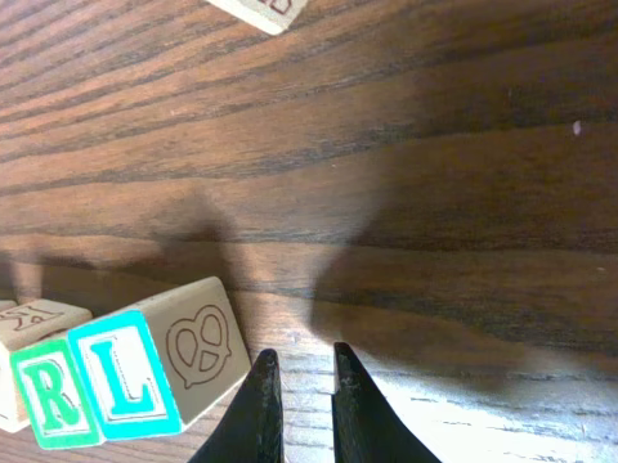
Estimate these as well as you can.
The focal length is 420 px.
Prompt: Need depth of the spot at <330, 295> from the camera. Tell me briefly.
Response: Somewhere near 4.2 inches.

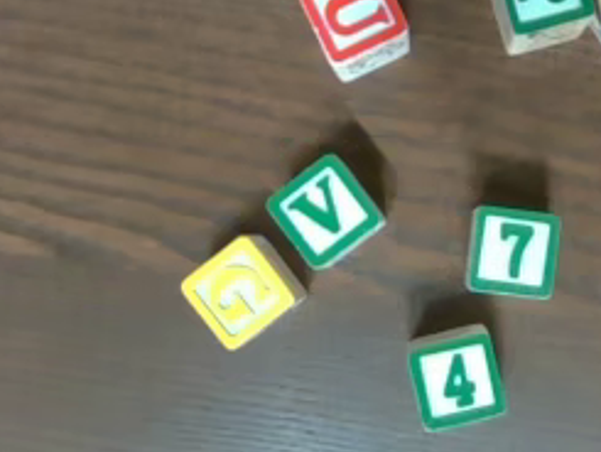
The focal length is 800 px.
Prompt: Need depth of the spot at <62, 170> from the camera. Tell me briefly.
Response: Somewhere near 13.0 inches.

